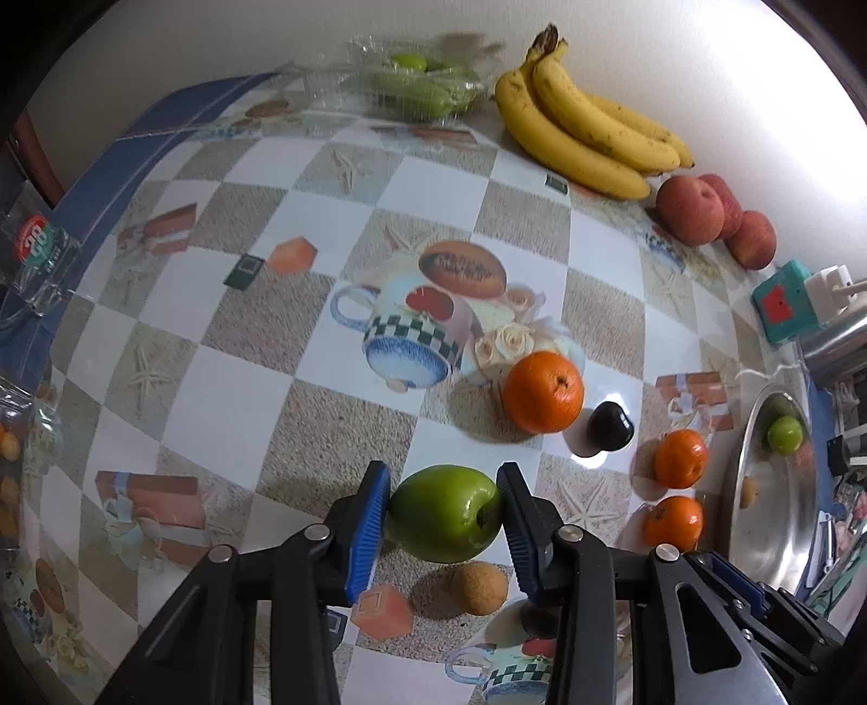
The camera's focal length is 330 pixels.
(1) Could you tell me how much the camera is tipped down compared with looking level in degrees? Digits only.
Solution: 68
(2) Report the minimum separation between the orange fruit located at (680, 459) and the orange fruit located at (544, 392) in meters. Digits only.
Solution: 0.069
